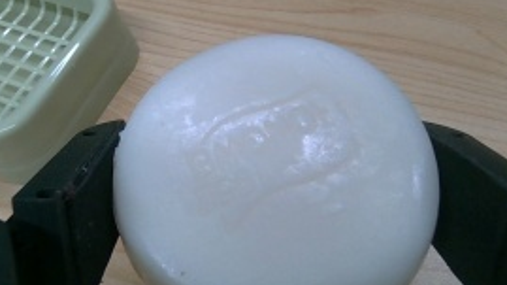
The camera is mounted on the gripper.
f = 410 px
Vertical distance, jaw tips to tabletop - 4.1 centimeters.
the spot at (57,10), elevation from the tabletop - 1.9 centimeters.
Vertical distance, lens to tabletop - 14.3 centimeters.
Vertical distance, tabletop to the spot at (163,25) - 0.0 centimeters.
